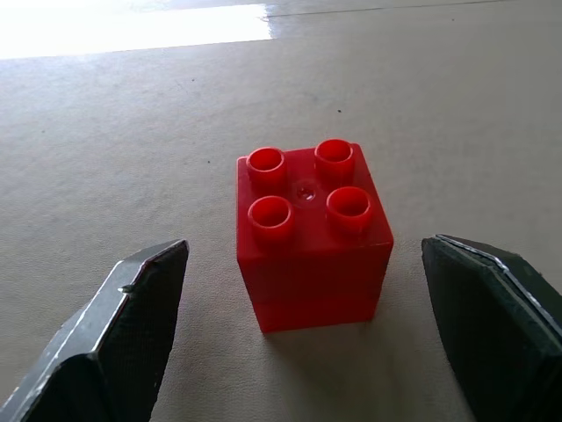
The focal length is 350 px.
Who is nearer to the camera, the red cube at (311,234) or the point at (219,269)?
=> Comparing how far the red cube at (311,234) and the point at (219,269) are from the camera, the nearer is the red cube at (311,234).
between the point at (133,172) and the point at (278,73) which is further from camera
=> Of the point at (133,172) and the point at (278,73), the more remote from the camera is the point at (278,73).
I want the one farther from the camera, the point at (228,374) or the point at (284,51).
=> For the point at (228,374) versus the point at (284,51), the deeper object is the point at (284,51).
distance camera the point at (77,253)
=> The picture puts the point at (77,253) at a depth of 12.0 centimetres.
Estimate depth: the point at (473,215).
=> The point at (473,215) appears at a camera distance of 11.6 centimetres.
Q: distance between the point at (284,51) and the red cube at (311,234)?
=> The estimated distance from the red cube at (311,234) to the point at (284,51) is 15.5 centimetres.
